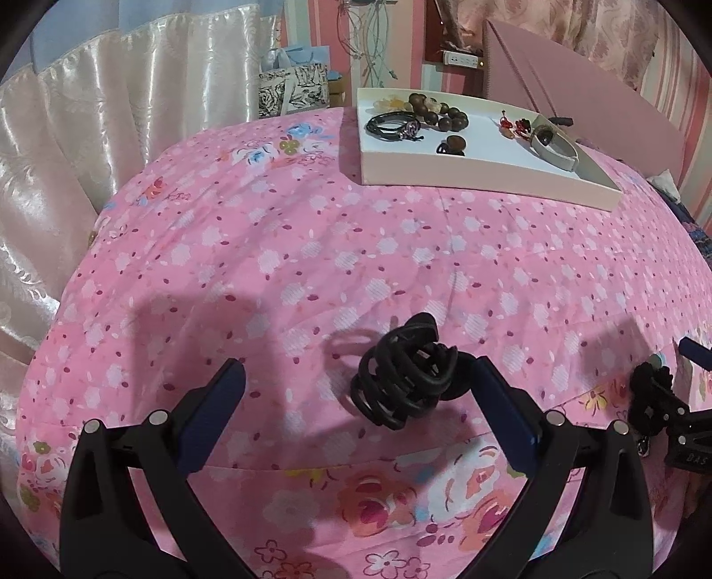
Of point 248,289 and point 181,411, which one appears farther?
point 248,289

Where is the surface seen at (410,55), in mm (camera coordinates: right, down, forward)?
(219, -905, 795)

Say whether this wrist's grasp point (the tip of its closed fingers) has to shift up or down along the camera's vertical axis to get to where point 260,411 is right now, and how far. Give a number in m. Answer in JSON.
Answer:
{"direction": "down", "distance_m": 0.028}

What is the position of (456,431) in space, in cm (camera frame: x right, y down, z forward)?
(4.9, 7.2, 11.4)

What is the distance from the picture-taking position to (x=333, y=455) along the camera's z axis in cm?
11.0

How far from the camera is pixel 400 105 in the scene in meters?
0.32

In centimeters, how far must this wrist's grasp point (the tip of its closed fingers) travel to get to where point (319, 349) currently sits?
2.2

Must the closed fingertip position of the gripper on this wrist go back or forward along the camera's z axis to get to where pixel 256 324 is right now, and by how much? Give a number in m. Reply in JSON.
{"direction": "forward", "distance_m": 0.019}

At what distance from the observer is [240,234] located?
195mm

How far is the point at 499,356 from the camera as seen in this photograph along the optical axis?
0.447 feet

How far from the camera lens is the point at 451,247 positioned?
187 millimetres

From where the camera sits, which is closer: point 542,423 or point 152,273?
point 542,423

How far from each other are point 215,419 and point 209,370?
0.194ft

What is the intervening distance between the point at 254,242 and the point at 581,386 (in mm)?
241

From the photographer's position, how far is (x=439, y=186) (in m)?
0.23

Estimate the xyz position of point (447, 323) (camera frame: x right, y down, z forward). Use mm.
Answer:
(53, 23, 151)

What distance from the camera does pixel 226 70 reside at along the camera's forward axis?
0.39 metres

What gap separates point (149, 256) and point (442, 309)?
8.62 inches

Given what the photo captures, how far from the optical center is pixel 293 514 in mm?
90

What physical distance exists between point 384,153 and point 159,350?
21.8 cm

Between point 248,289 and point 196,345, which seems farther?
point 248,289

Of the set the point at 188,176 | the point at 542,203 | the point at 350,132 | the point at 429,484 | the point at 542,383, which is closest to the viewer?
the point at 429,484

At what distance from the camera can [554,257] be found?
18.1 centimetres

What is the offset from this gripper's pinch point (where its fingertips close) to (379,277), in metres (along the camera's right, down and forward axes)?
(0.015, -0.039, 0.041)

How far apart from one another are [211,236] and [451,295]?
17.6cm

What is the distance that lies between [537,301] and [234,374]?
0.603 feet

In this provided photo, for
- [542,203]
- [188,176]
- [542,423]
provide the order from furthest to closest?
[188,176]
[542,203]
[542,423]
